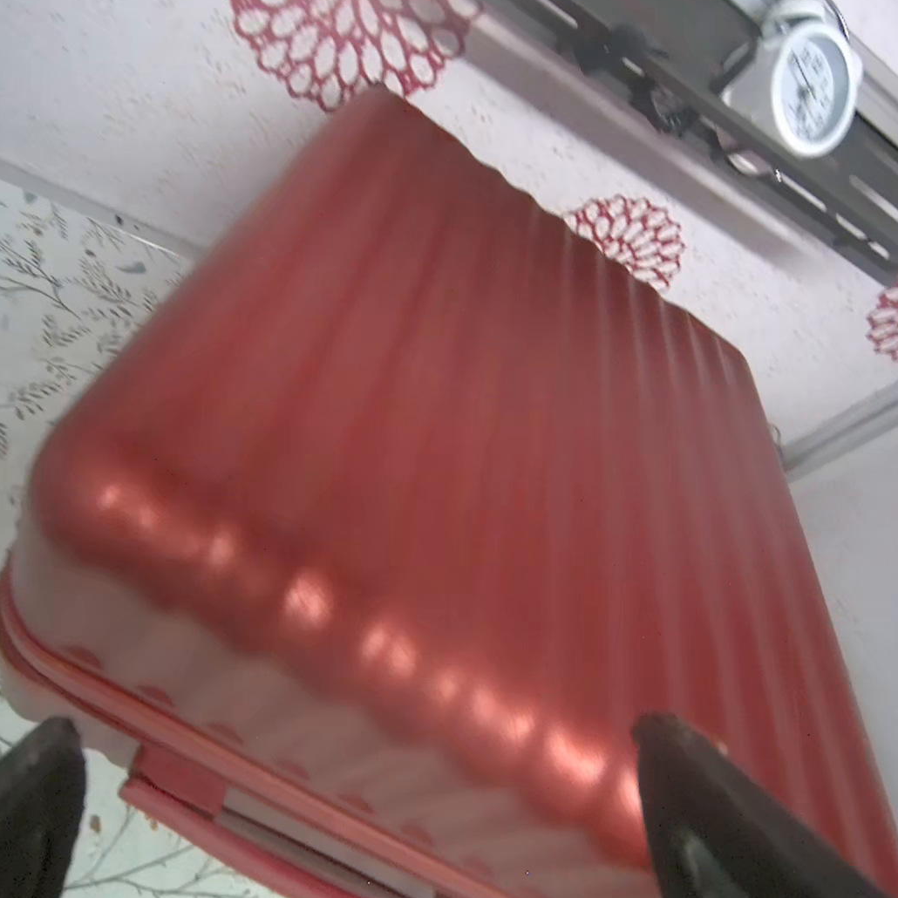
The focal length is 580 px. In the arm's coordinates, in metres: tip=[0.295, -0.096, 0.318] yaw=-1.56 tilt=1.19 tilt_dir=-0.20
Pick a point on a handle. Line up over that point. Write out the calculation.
Handle: at (309, 896)
Spot straight below the gripper: (106, 863)
Error right in the image ≈ 0.095 m
Error up in the image ≈ -0.013 m
Image right, in the arm's axes = (cos(yaw), sin(yaw)) = (cos(-1.56), sin(-1.56)) = (0.011, -1.000)
Image up, in the arm's axes = (-sin(yaw), cos(yaw)) = (1.000, 0.011)
Move = error right × image right + error up × image up = 0.095 × (0.011, -1.000) + (-0.013) × (1.000, 0.011) = (-0.012, -0.095) m
Target = tip + move = (0.295, -0.096) + (-0.012, -0.095) = (0.283, -0.191) m
Length of the move = √((-0.012)² + (-0.095)²) = 0.096 m
Lined up before moving (within 0.02 m)? 0.096 ≥ 0.02, so no
